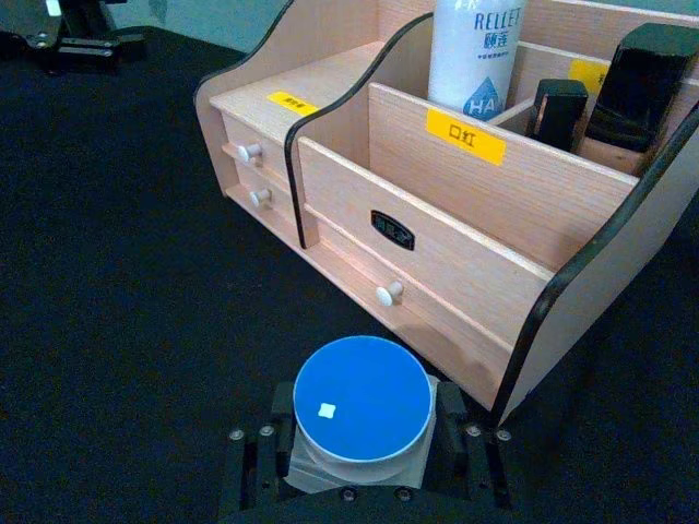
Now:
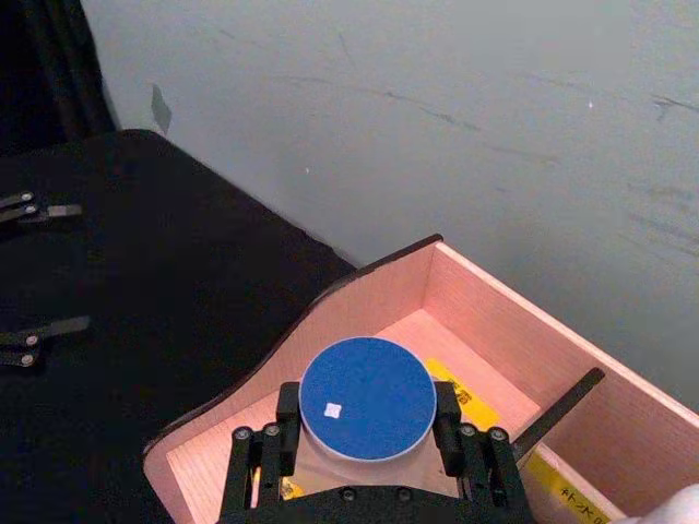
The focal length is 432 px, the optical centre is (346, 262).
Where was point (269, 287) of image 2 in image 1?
hidden
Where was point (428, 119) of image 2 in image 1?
out of view
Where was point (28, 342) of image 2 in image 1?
[107, 45]
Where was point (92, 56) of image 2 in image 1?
out of view
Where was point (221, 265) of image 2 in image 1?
hidden
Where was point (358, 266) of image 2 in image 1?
hidden
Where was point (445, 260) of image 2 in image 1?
out of view
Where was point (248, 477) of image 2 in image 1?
on the gripper
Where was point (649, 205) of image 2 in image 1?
out of view
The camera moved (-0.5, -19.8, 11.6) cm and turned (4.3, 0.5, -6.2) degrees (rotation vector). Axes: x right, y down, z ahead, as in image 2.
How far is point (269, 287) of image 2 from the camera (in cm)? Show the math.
Same point in image 1: hidden, so can't triangulate
Estimated depth ≈ 41.9 cm
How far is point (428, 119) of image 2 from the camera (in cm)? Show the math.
Same point in image 1: out of view, so can't triangulate
Estimated depth ≈ 30.6 cm
